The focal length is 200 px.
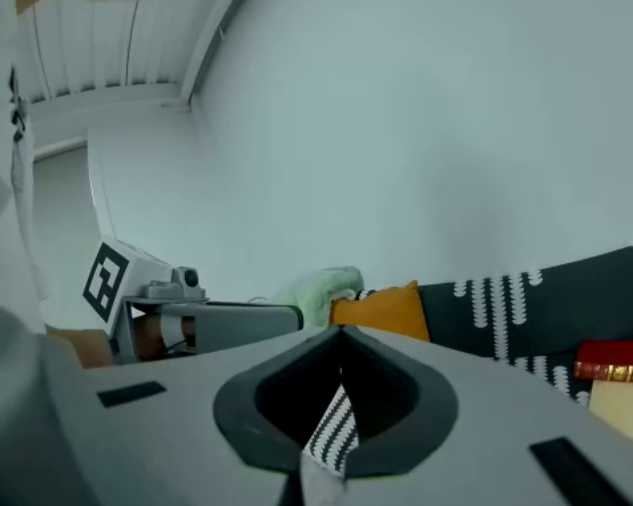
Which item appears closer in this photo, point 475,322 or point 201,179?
point 475,322

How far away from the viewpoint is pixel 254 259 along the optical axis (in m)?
1.665

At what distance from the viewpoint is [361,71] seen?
58.1 centimetres

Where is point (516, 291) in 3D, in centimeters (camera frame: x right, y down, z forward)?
(64.2, 15.1, 47.5)

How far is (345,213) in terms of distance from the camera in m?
0.900

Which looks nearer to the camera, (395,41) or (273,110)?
(395,41)

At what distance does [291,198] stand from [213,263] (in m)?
0.882

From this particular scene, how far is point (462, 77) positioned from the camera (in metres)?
0.376

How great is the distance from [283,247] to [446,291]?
3.219 feet

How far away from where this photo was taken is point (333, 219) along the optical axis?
3.155ft

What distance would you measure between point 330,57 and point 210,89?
136.2cm

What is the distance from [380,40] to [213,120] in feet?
5.180

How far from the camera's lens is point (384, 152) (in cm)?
66.4

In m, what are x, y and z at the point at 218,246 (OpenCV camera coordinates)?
(-0.788, -0.040, 1.564)

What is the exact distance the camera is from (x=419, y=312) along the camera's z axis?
704 mm

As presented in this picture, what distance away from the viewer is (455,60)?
35.9 centimetres

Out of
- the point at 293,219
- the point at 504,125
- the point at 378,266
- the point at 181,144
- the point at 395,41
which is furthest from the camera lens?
the point at 181,144

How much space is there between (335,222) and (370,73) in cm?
66.7

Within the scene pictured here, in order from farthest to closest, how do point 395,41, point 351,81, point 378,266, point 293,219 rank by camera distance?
1. point 293,219
2. point 378,266
3. point 351,81
4. point 395,41

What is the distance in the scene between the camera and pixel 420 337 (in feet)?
2.274

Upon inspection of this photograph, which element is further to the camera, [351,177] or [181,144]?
[181,144]

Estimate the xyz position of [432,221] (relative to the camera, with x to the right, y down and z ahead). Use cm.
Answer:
(42.1, -10.8, 64.9)

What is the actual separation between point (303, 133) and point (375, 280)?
808 millimetres
